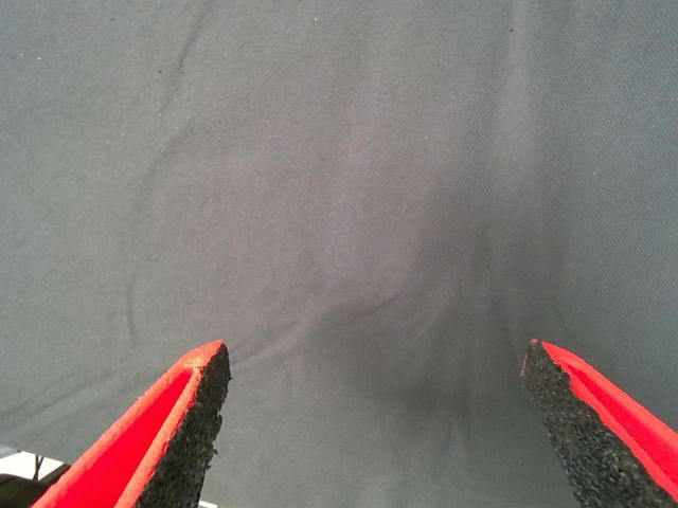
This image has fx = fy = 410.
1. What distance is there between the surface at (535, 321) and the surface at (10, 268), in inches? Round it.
I'd say 9 inches.
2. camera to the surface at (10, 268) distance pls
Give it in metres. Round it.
Around 0.19 metres.
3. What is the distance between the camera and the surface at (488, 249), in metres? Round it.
The depth is 0.17 metres.
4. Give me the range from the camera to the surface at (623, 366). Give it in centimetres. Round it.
Roughly 17 centimetres from the viewpoint.
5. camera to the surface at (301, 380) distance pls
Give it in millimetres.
I'd say 185 millimetres.
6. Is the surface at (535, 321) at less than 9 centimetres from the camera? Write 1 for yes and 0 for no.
0
